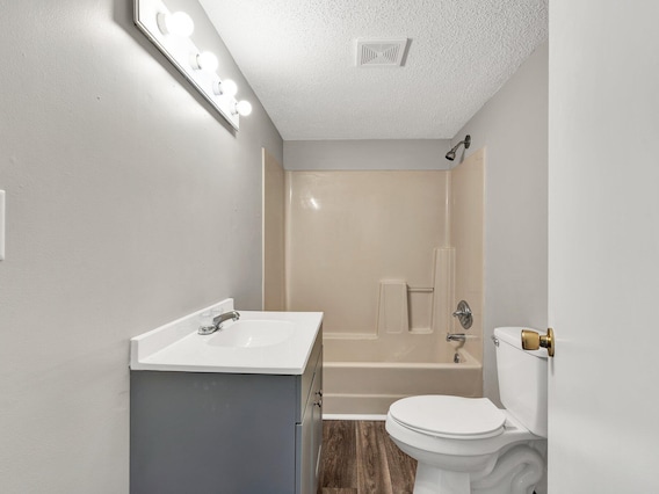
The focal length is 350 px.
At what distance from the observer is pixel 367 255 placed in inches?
131

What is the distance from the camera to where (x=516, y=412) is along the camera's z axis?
154cm

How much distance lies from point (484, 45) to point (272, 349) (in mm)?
1692

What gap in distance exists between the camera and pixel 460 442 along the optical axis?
139 centimetres

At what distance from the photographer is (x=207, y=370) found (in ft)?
3.25

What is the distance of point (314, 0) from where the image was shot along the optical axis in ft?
4.53

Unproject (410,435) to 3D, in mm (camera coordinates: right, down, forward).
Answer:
(331, 774, 1447)

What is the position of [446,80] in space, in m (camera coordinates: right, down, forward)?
(0.69, -0.98, 2.07)

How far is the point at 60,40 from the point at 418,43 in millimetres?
1458

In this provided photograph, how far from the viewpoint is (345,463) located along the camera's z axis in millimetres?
2012

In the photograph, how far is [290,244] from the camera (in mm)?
3361

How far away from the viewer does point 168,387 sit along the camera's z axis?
1011 mm

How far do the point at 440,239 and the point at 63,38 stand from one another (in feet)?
9.92

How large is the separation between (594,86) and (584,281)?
341 mm

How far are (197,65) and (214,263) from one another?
0.80 metres

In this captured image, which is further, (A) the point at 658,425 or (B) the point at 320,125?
(B) the point at 320,125

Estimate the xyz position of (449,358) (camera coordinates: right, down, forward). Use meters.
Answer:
(1.03, 0.96, 3.01)

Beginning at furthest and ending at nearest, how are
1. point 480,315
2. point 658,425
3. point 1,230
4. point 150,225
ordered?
point 480,315 > point 150,225 > point 1,230 > point 658,425

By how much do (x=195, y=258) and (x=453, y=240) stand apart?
241 centimetres

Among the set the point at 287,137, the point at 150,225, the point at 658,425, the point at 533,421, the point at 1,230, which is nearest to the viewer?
the point at 658,425

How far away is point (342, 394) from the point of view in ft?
8.45

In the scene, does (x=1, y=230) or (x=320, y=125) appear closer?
(x=1, y=230)

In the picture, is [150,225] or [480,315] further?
[480,315]
